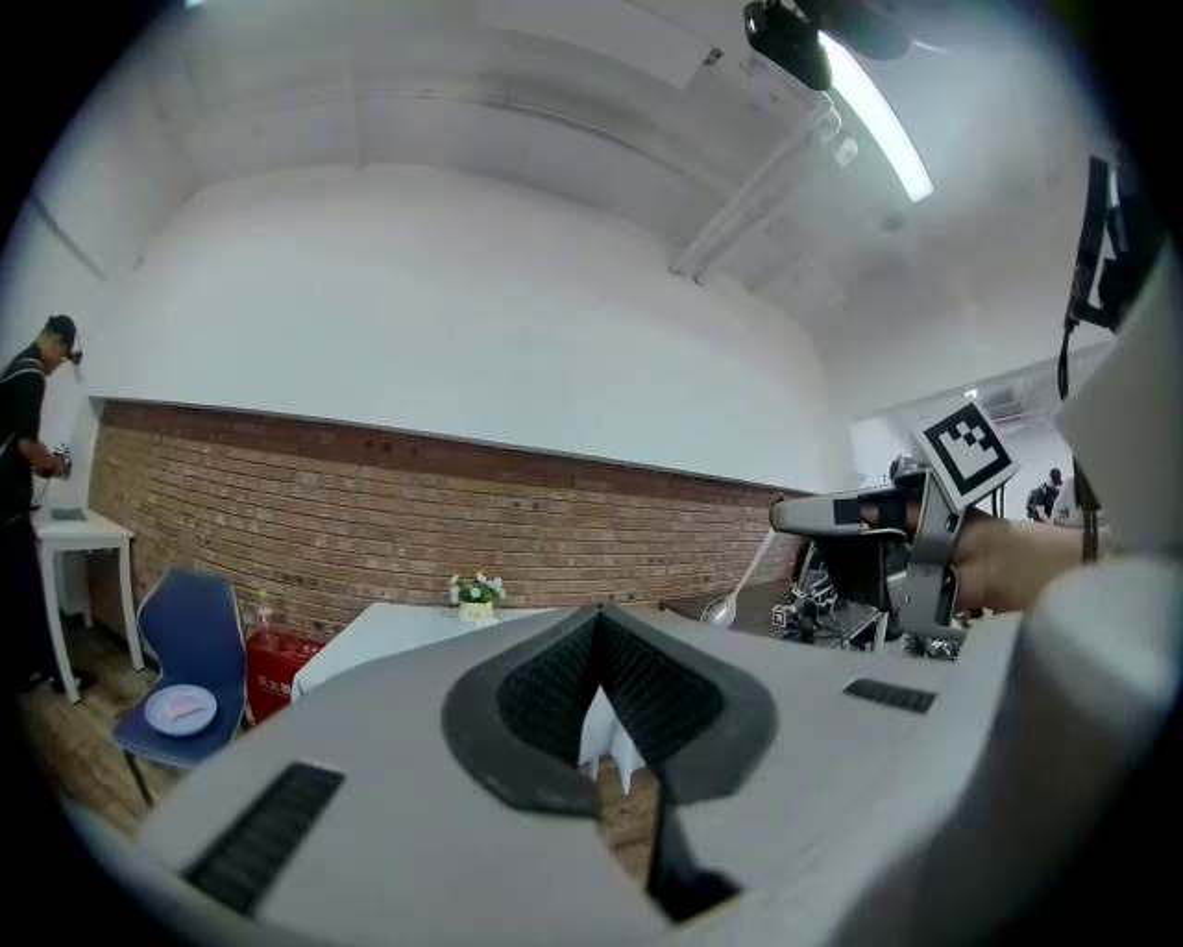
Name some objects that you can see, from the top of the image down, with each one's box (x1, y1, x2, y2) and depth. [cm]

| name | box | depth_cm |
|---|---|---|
| potted plant | [449, 572, 505, 621] | 87.7 |
| white table | [292, 603, 645, 793] | 69.1 |

